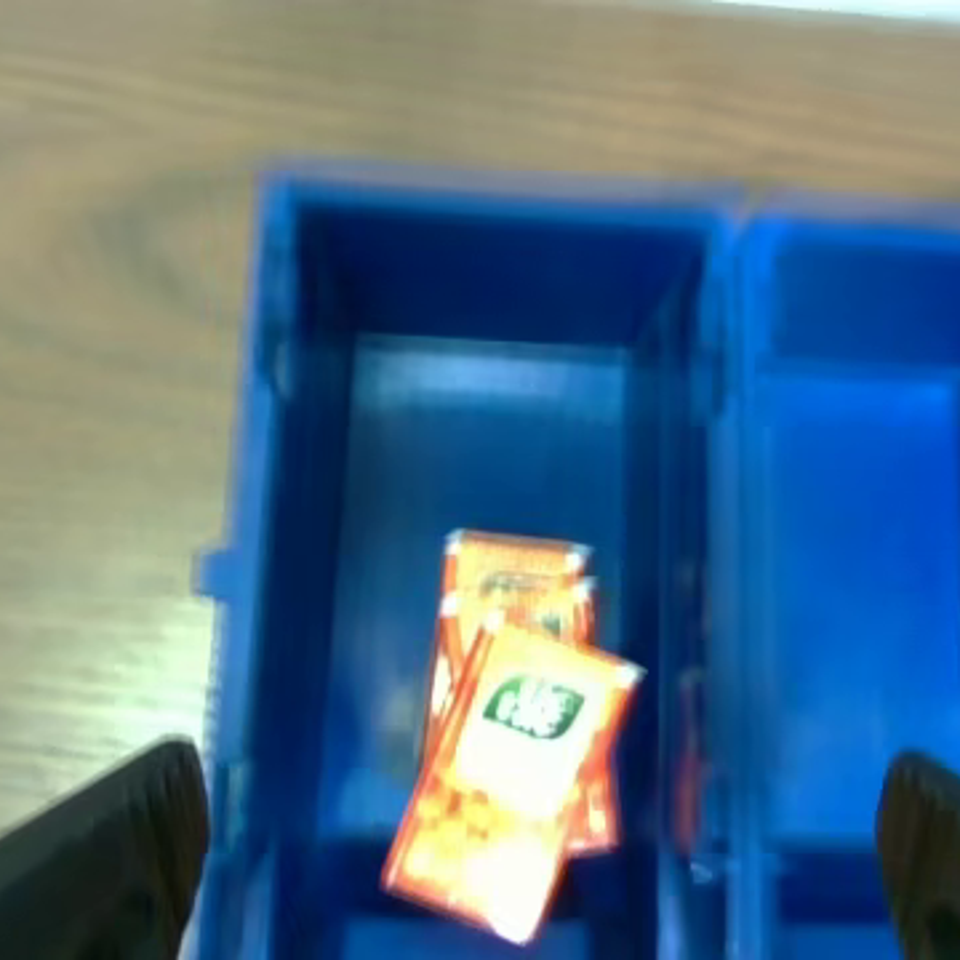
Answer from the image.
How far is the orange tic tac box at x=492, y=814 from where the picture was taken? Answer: About 18 cm.
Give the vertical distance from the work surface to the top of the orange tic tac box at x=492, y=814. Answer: It reaches 5 cm.
